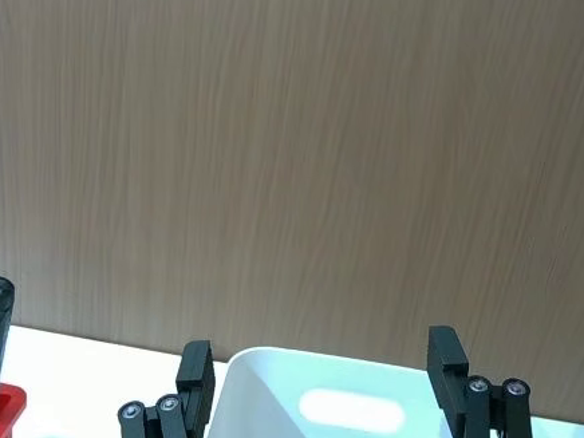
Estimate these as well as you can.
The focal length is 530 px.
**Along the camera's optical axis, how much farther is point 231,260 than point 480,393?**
35.8 cm

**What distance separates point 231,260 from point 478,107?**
25.6 cm

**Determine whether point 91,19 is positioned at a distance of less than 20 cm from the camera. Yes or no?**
no

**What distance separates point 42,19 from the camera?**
42.9 cm

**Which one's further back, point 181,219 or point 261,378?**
point 181,219

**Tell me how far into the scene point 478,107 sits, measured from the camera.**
41.0 cm

